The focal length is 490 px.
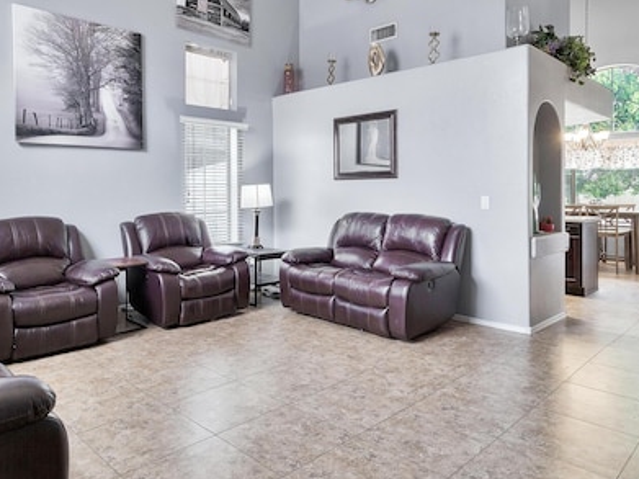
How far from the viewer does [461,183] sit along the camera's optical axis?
4912mm

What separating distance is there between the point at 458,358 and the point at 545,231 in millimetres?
1982

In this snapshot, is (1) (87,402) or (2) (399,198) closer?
(1) (87,402)

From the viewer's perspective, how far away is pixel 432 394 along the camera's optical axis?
319 centimetres

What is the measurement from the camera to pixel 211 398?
120 inches

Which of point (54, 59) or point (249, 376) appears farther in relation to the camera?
point (54, 59)

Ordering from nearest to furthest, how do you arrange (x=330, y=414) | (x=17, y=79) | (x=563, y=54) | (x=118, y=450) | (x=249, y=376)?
(x=118, y=450) → (x=330, y=414) → (x=249, y=376) → (x=17, y=79) → (x=563, y=54)

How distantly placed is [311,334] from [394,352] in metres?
0.81

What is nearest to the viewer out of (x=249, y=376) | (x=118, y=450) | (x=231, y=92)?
(x=118, y=450)

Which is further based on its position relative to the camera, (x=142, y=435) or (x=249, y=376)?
(x=249, y=376)

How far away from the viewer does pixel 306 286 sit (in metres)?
4.91

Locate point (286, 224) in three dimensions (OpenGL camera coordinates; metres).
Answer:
(-0.45, 0.21, -6.58)

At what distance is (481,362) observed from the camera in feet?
12.5

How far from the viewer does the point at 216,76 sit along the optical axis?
5869 mm

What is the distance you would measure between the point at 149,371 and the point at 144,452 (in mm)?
1114

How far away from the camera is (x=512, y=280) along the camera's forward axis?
4.65m

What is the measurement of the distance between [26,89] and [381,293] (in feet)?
11.9

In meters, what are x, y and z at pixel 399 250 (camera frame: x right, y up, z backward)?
(0.79, -0.10, -5.00)

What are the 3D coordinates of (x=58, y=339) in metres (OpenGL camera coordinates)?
(-2.03, -0.77, -3.73)

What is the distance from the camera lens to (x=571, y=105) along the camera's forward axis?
5.52 metres

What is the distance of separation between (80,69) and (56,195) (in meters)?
1.25

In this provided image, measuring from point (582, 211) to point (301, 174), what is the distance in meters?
5.33

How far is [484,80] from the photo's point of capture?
4.65 meters
